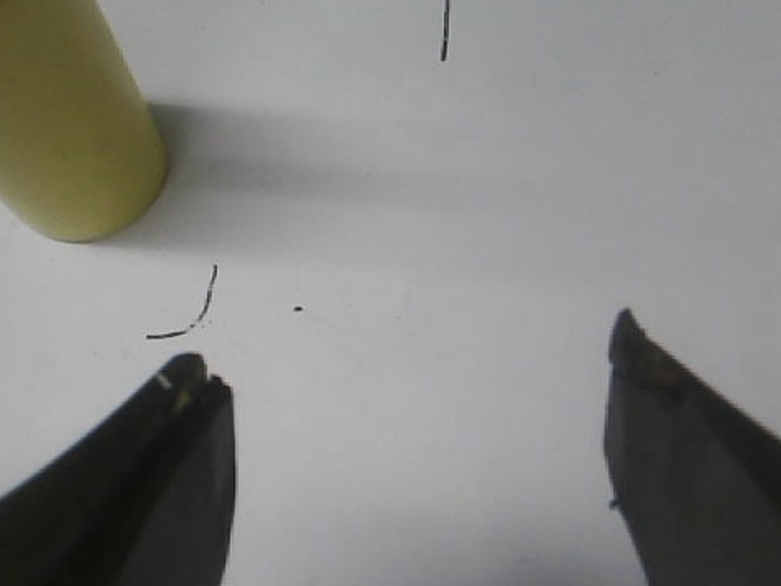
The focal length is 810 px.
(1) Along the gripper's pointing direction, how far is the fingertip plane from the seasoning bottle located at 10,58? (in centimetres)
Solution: Approximately 10.9 cm.
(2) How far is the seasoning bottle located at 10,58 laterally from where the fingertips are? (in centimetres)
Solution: 10.3 cm left to line up with the seasoning bottle located at 10,58.
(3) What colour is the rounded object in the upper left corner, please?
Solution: It is a dull yellow.
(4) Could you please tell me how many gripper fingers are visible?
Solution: There are two gripper fingers visible.
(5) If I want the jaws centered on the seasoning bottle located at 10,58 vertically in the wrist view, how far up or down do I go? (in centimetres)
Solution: Shift 2.8 cm up to line up.
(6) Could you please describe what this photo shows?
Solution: The photo looks down on a pale surface with a few dark marks on it. Part of a smooth, rounded object is in the upper left corner, casting a soft shadow to its right. Two dark gripper fingers reach in from the lower left and lower right.
